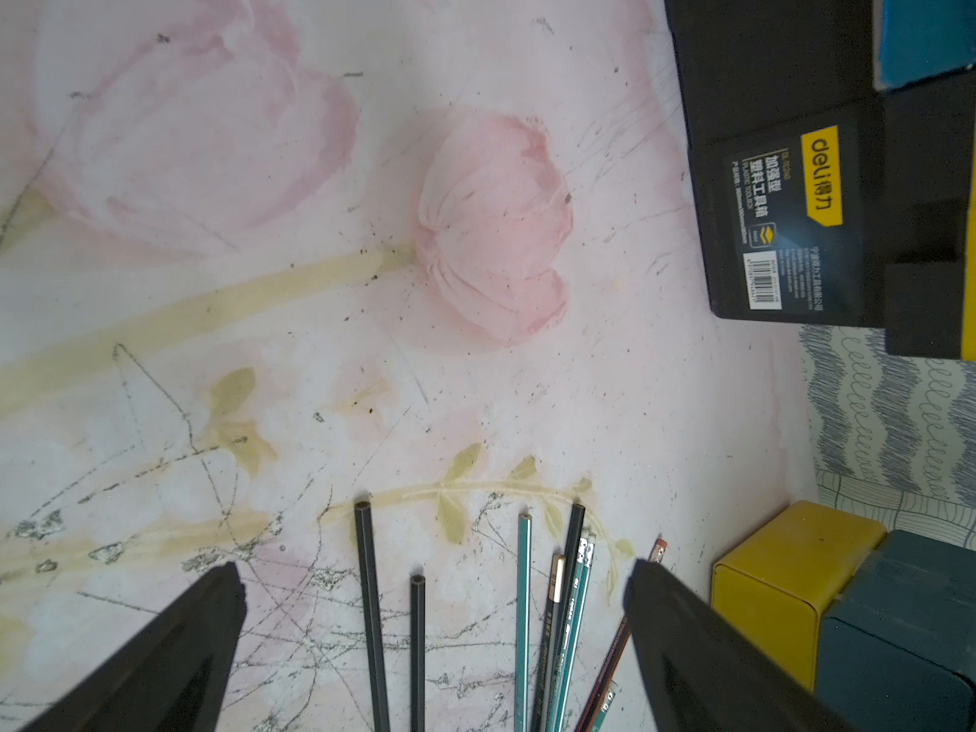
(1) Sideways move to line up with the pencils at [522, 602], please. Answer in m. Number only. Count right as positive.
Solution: 0.051
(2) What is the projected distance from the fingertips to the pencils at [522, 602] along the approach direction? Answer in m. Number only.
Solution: 0.092
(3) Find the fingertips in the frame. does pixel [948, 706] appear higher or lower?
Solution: lower
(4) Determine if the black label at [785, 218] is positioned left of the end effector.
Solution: no
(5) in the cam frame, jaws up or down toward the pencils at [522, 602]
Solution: down
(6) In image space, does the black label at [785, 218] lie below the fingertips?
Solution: no
